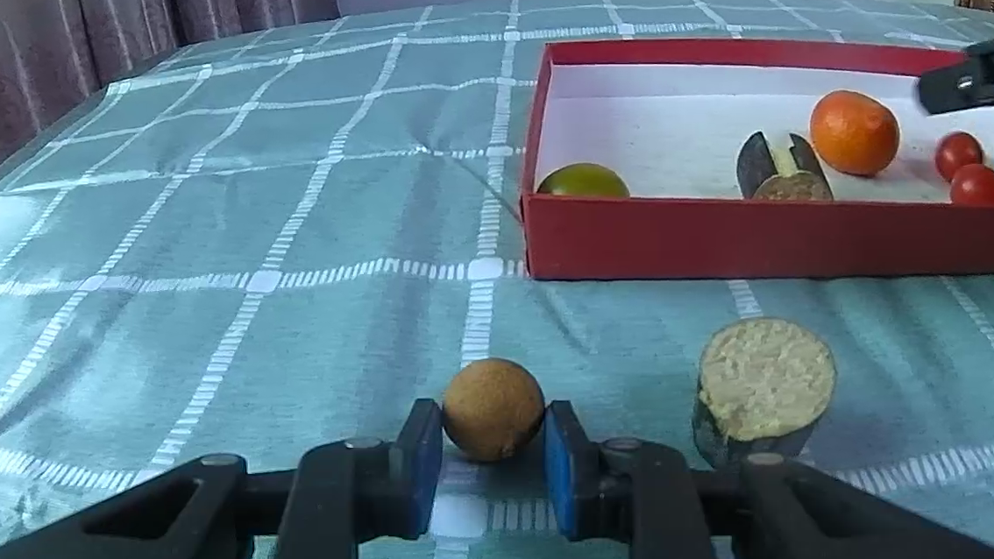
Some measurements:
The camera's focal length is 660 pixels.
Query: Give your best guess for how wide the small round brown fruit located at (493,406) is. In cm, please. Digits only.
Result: 2.5
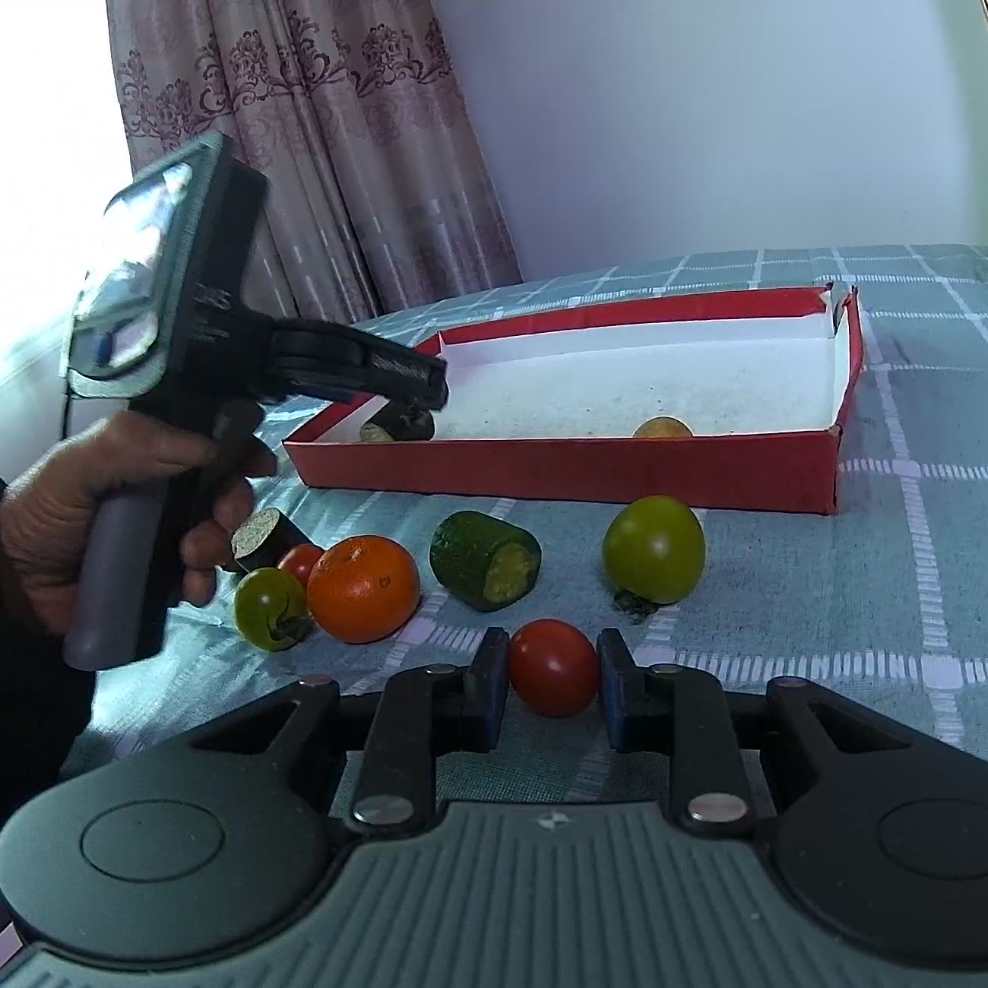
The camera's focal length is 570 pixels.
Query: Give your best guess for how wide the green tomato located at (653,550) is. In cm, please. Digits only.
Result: 3.3
